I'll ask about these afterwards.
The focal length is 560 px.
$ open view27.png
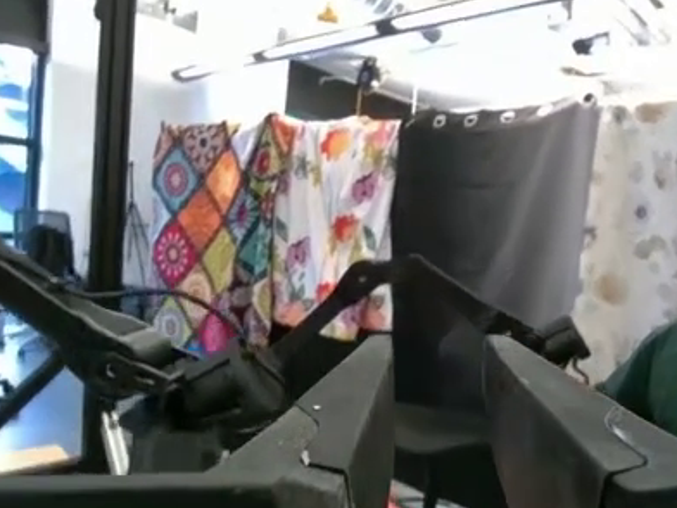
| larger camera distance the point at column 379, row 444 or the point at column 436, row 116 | the point at column 436, row 116 |
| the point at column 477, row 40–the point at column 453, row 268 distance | 2.44 metres |
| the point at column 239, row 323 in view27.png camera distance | 3.20 metres |
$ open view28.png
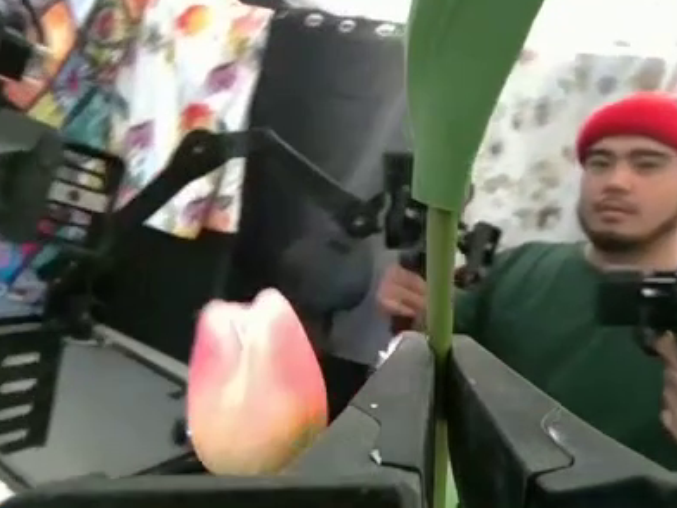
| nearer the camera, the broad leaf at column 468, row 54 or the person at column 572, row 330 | the broad leaf |
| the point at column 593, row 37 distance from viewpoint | 1.75 metres |
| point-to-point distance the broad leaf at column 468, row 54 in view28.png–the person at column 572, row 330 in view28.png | 0.74 metres |
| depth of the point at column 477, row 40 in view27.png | 4.08 metres |
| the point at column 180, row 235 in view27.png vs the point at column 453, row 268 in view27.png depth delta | 1.18 metres |
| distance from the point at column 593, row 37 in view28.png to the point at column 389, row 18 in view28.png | 0.78 metres |
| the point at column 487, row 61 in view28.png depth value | 0.09 metres |
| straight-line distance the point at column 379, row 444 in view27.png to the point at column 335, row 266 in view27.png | 2.69 metres |
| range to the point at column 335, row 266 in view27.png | 2.77 metres |
